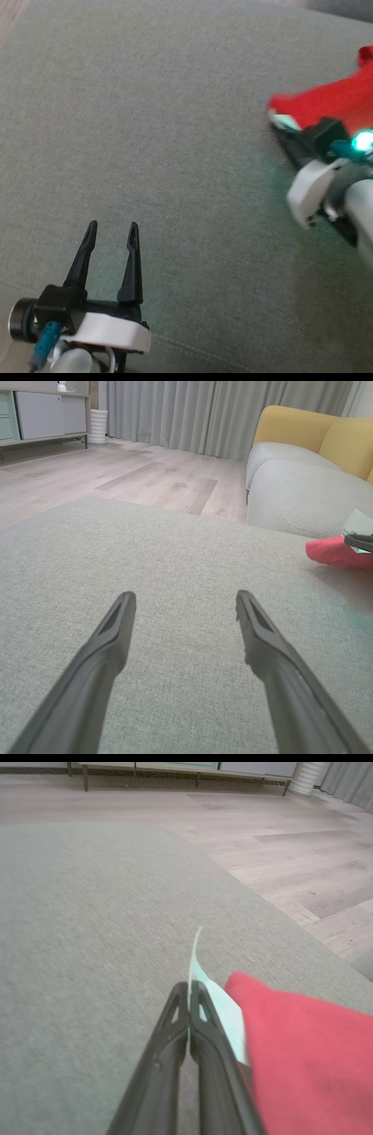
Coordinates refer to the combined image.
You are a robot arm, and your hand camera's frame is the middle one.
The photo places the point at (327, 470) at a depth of 120.8 centimeters.
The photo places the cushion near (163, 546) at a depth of 32.2 centimeters.
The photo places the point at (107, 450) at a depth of 277.9 centimeters.
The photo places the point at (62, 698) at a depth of 5.9 centimeters.
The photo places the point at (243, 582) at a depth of 27.4 centimeters.
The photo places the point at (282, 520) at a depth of 65.6 centimeters.
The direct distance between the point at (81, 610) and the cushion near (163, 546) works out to 13.8 centimeters.
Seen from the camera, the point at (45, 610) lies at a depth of 21.3 centimeters.
